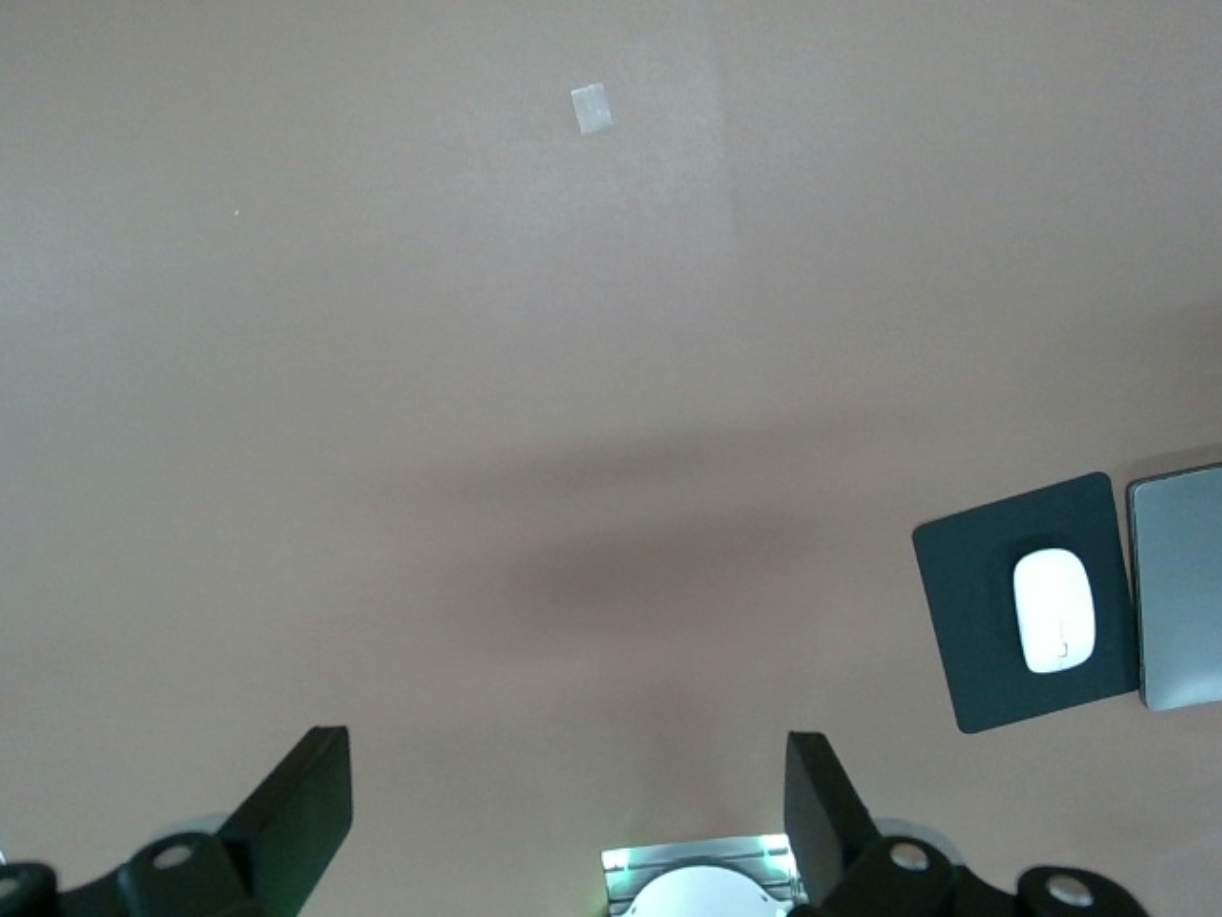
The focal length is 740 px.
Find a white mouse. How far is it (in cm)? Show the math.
Pixel: (1054, 600)
Edge pixels: (1019, 614), (1092, 604)
Apparent span = sqrt((1092 - 1019)^2 + (614 - 604)^2) = 74 px
Real span: about 5.9 cm
Distance = focal length * real span / apparent span = 740 * 5.9 / 74 = 59.0 cm
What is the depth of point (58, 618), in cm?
64.9
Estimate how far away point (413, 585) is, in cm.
63.0
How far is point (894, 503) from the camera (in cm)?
59.8
